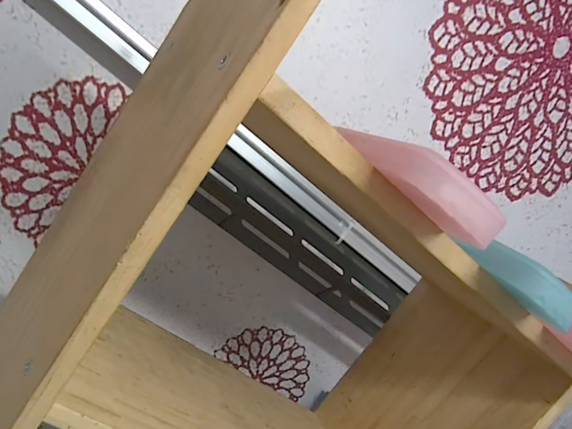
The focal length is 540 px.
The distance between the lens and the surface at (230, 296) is 28.6 in.
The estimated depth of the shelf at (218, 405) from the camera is 18.6 in.
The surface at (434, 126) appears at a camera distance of 29.1 in.
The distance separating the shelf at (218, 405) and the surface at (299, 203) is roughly 9.7 in.
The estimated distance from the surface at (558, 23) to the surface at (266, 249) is 17.8 in.
